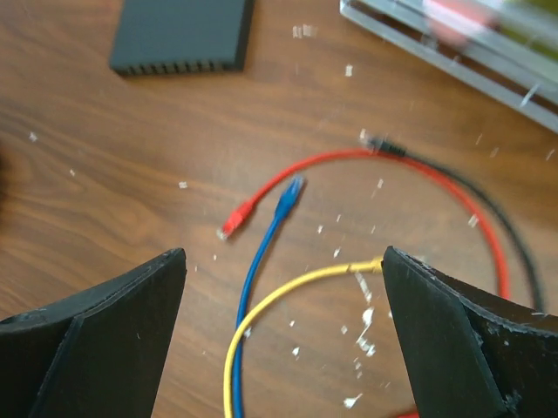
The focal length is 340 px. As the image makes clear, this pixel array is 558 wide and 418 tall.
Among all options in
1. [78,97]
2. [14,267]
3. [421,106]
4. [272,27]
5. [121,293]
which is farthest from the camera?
[78,97]

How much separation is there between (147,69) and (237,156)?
153 mm

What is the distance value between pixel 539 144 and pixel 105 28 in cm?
50.0

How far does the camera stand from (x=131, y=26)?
39.1 cm

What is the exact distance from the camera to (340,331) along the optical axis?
28.9 cm

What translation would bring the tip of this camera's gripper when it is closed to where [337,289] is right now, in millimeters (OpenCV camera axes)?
(46, 47, 147)

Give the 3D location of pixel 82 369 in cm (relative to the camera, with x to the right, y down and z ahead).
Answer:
(-4.5, 3.4, 7.5)

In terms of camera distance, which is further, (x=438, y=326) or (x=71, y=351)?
(x=438, y=326)

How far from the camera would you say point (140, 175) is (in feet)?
1.226

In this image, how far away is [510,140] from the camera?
28.5 centimetres

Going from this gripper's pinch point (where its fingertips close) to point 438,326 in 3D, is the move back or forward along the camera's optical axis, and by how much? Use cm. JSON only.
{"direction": "back", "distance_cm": 5.4}

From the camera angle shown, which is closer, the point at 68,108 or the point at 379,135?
the point at 379,135

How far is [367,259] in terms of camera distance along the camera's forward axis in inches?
11.62

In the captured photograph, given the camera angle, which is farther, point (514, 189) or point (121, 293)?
point (514, 189)

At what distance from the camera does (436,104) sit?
0.307 meters

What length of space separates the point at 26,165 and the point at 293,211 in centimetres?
35.0

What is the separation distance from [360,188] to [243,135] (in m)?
0.131

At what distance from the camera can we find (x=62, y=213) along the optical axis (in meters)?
0.391

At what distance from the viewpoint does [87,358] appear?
3.03 inches

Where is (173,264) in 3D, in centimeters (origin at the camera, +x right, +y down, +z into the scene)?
(-4.4, 1.9, 13.3)

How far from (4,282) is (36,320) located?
16.69 inches

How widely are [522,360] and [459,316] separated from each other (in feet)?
0.074

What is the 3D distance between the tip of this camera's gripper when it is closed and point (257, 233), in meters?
0.178

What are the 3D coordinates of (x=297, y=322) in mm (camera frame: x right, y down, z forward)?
(10, 95, 300)

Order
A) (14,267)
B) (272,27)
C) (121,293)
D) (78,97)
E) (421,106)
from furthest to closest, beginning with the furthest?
(78,97) → (14,267) → (272,27) → (421,106) → (121,293)

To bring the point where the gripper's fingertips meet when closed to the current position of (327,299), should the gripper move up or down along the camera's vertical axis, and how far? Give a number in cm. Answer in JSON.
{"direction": "down", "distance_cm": 5.5}

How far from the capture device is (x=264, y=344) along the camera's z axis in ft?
0.994
